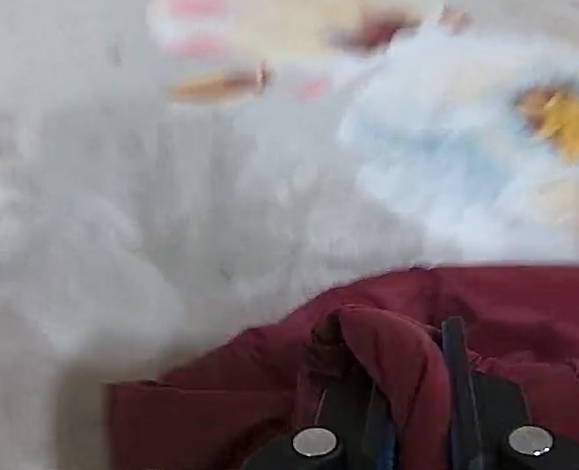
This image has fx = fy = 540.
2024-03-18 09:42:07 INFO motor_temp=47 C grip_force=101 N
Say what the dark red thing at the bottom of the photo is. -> It is a piece of dark red fabric, possibly a garment.
What distance separates the spot at (108, 67) from the camera? -> 29.4 cm.
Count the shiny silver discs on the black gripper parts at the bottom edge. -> Two silver discs
How far is the spot at (362, 172) from where the picture was taken? -> 25.6 cm.
What's the z-distance of the spot at (189, 253) from the camera? -> 22.5 cm.
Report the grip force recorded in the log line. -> 101 N
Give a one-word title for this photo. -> Fabric
The spot seen at (116, 47) vs the spot at (569, 209): is the first one nearer the camera? -> No.
